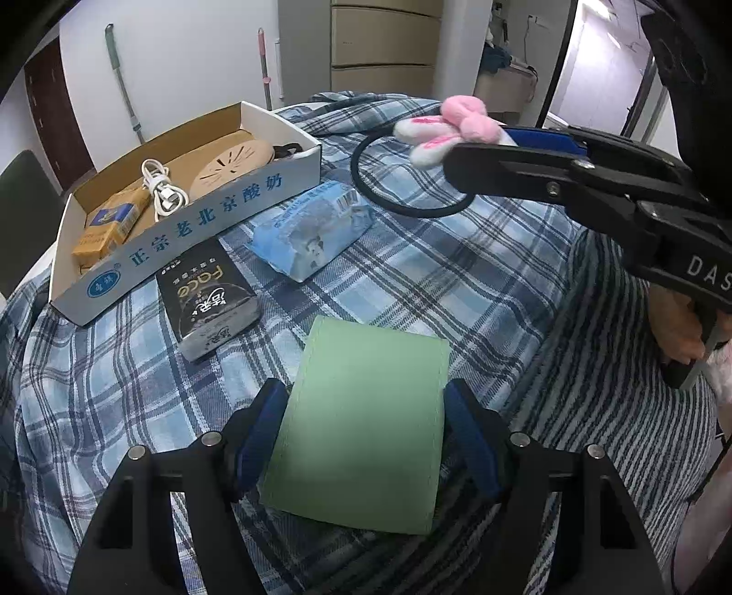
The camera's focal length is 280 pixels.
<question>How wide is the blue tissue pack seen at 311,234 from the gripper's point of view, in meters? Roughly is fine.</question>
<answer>About 0.04 meters</answer>
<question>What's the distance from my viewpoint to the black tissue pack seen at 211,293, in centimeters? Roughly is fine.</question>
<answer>About 13 centimeters</answer>
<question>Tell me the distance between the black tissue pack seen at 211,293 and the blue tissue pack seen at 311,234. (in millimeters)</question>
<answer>About 63 millimeters</answer>
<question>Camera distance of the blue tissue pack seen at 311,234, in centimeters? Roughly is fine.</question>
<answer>About 15 centimeters</answer>
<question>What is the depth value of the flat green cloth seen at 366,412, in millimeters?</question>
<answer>About 112 millimeters</answer>
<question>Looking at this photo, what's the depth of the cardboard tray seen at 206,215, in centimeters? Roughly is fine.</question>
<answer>About 17 centimeters</answer>
